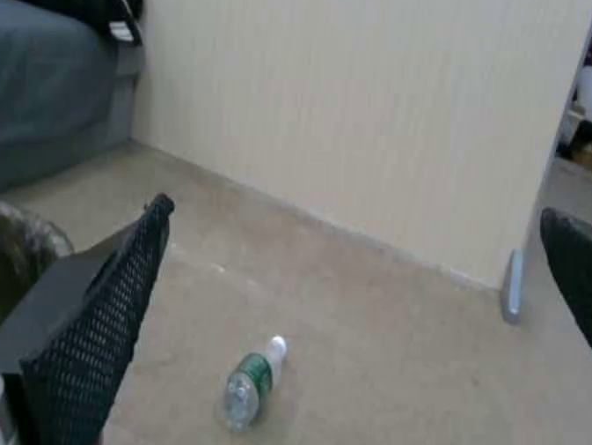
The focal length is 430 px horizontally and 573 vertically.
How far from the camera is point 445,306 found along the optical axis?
104.8 cm

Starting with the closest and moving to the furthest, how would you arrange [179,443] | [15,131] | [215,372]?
[179,443] < [215,372] < [15,131]

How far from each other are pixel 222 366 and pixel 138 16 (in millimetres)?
919

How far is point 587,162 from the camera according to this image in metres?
3.649

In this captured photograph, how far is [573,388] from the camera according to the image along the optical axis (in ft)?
2.928

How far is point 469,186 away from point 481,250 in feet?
0.474

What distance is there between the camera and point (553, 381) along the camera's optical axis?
2.932ft

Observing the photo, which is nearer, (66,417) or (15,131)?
(66,417)

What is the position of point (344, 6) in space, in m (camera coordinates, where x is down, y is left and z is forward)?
(-0.432, -0.130, 1.141)

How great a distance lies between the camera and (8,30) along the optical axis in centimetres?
88.3

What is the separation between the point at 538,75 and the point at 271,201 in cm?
77.4

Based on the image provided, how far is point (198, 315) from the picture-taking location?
80.8cm

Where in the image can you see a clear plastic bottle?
[252,381]

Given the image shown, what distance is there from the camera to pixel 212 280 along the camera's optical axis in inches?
35.77

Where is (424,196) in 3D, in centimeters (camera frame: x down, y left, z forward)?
(-5.5, -36.2, 118.9)

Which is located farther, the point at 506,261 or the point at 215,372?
the point at 506,261

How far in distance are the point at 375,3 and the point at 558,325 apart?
814mm

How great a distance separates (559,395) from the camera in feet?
2.816
